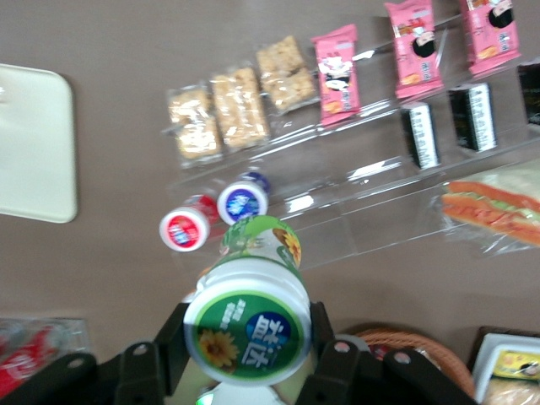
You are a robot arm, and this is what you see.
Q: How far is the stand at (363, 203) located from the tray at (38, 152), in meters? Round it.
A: About 0.58m apart.
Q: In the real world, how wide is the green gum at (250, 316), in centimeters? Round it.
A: Probably around 5cm.
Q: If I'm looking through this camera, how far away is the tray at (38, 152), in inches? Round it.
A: Maybe 23in.
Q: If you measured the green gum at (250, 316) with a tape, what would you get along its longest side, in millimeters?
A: 91mm, roughly.
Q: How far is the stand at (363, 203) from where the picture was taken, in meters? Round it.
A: Approximately 0.54m.
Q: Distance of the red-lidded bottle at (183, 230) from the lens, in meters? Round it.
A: The camera is 0.40m from the red-lidded bottle at (183, 230).
